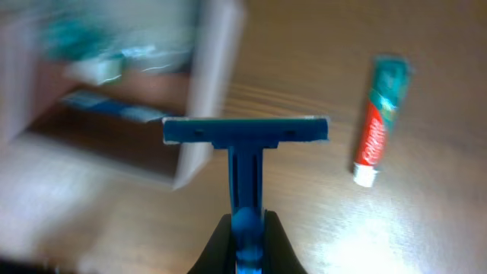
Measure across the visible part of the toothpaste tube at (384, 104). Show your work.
Actual size ≈ 15.5 cm
Endpoints: (369, 186), (394, 56)
Size in the image = √((394 - 369)² + (186 - 56)²) = 132 px
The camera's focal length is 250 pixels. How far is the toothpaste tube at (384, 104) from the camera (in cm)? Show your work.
Distance from the camera = focal length · actual size / size in the image = 250 · 15.5 / 132 = 29.4 cm
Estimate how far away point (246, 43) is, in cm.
29.8
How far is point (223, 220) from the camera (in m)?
0.09
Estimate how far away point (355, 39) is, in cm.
28.1
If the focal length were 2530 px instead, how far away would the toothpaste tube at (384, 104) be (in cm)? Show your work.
Distance from the camera = focal length · actual size / size in the image = 2530 · 15.5 / 132 = 297.1 cm
